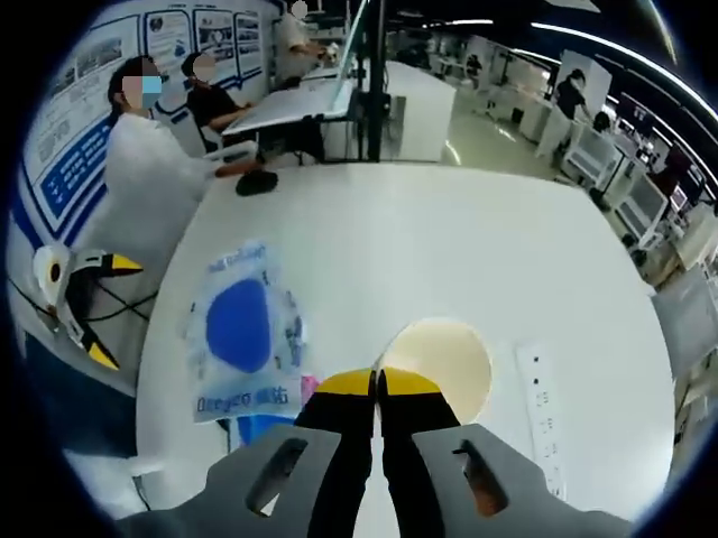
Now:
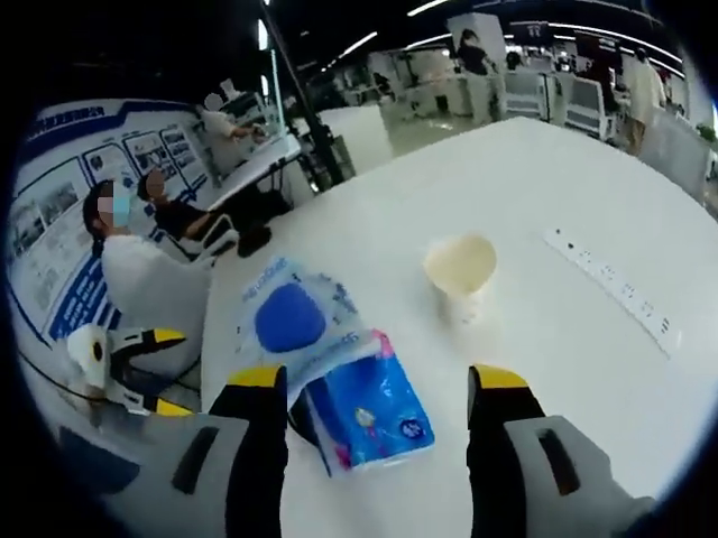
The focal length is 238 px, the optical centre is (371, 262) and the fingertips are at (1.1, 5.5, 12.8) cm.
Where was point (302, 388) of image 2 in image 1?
[227, 417]
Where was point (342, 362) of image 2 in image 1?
[266, 413]
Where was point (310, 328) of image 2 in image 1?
[253, 354]
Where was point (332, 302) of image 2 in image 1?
[283, 337]
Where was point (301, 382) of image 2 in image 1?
[226, 414]
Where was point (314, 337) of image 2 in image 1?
[254, 367]
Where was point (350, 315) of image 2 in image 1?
[291, 368]
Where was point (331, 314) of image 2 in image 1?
[276, 350]
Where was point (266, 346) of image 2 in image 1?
[210, 346]
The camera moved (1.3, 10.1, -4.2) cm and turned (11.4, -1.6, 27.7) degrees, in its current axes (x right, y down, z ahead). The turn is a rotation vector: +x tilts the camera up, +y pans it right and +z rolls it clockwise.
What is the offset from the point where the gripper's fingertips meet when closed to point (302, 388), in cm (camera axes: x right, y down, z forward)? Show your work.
Match in image 1: (227, 417)
Lens distortion: too large to triangulate
Depth by eye ≈ 15.2 cm
Right of the camera ≈ -5.1 cm
Down from the camera ≈ 9.2 cm
From the fingertips = (right, down, depth) − fingertips = (-5.1, 9.2, 15.2) − (1.1, 5.5, 12.8) = (-6.2, 3.7, 2.4) cm
Would closing now pinch that exact spot? no
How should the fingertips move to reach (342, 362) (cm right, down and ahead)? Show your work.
Match in image 1: (266, 413)
Lens distortion: too large to triangulate
Depth by eye ≈ 16.6 cm
Right of the camera ≈ -2.2 cm
Down from the camera ≈ 7.5 cm
From the fingertips = (right, down, depth) − fingertips = (-2.2, 7.5, 16.6) − (1.1, 5.5, 12.8) = (-3.3, 2.0, 3.8) cm
Would closing now pinch that exact spot? no
